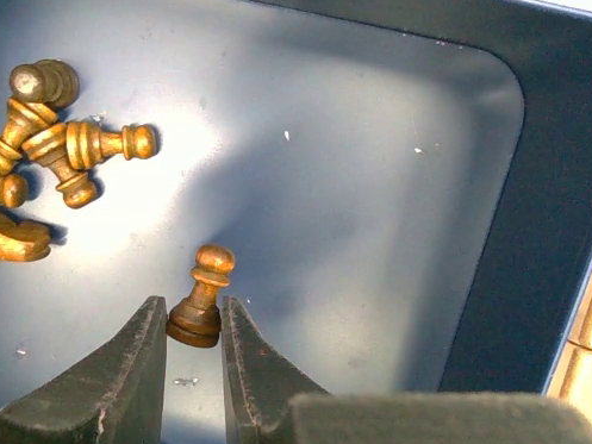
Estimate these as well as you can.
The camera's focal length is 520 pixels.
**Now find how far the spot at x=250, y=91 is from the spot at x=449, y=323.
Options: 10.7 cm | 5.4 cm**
10.7 cm

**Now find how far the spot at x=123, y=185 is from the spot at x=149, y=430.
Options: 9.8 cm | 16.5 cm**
9.8 cm

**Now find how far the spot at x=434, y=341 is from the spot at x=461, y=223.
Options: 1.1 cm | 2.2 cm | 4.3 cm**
4.3 cm

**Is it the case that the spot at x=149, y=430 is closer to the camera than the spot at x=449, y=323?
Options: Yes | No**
Yes

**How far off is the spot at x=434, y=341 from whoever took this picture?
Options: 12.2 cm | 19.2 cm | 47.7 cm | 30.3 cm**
19.2 cm

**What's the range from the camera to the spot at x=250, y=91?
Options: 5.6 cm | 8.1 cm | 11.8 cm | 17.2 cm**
17.2 cm

